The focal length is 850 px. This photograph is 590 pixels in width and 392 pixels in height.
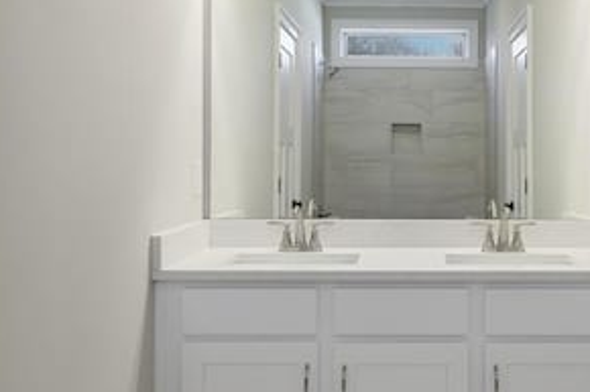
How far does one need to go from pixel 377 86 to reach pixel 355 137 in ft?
0.68

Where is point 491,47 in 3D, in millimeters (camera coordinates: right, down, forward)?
(728, -552, 3062)

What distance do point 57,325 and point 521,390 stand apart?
134cm

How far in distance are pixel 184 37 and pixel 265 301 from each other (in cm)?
94

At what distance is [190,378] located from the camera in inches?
102

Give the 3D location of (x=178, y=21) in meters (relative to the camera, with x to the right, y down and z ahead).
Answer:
(-0.37, -0.57, 2.80)

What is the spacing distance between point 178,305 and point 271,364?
1.08 ft

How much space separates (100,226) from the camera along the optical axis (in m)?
2.15

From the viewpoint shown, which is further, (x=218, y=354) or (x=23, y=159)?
(x=218, y=354)

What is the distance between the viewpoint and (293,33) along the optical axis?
10.3 ft

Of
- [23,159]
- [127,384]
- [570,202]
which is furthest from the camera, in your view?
[570,202]

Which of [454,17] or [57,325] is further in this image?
[454,17]

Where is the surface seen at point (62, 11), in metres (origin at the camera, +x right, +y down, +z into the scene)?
(-0.50, -0.40, 1.90)

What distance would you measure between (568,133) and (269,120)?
109 centimetres

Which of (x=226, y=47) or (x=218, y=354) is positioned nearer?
(x=218, y=354)

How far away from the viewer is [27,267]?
1.77m

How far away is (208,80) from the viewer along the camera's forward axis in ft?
10.1

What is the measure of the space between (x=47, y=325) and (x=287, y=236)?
4.29 ft

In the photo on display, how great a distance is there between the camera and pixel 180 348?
102 inches

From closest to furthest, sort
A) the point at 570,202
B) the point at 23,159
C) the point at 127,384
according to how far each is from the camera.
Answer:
the point at 23,159, the point at 127,384, the point at 570,202

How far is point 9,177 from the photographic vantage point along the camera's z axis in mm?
1689

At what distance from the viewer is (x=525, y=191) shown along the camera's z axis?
3.01 meters

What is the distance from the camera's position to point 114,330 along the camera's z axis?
7.47ft
